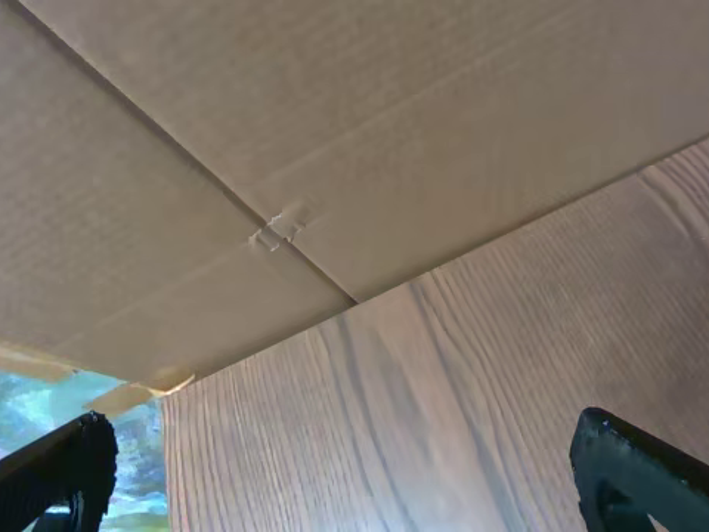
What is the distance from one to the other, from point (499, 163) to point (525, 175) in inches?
1.14

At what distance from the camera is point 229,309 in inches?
14.80

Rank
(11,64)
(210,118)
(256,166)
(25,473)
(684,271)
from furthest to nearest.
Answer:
(684,271)
(256,166)
(210,118)
(11,64)
(25,473)

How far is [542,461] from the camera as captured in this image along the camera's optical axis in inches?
12.28

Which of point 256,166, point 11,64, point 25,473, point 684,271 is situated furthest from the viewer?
point 684,271

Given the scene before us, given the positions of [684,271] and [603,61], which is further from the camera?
[684,271]

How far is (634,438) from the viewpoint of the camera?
0.084 meters

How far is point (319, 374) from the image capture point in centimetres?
39.9

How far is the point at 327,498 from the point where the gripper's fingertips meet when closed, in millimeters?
292

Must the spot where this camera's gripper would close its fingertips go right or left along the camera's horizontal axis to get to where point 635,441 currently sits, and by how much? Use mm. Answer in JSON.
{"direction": "right", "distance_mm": 53}

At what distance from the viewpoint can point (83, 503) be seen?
0.270 feet

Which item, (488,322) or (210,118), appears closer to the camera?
(210,118)

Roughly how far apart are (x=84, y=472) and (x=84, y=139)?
19.5 cm

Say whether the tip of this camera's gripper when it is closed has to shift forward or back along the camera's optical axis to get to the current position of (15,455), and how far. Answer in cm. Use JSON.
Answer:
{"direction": "back", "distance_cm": 2.4}

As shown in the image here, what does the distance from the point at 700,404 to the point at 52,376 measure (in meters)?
0.484

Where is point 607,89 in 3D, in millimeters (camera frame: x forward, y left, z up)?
(299, -154, 108)

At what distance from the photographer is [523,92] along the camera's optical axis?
11.06 inches

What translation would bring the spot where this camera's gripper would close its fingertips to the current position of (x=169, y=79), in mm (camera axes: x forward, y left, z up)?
(121, 80, 120)

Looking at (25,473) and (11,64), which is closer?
(25,473)

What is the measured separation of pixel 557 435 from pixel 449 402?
0.238ft

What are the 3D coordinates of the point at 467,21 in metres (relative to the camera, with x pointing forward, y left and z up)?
(0.235, -0.055, 0.119)

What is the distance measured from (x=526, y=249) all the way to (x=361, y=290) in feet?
0.443

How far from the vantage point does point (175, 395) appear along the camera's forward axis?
446 millimetres

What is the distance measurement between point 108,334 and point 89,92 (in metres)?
0.212

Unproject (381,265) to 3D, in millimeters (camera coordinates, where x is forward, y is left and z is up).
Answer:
(382, -21, 1)

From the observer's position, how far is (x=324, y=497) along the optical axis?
354 mm

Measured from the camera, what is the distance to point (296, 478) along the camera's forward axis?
14.47 inches
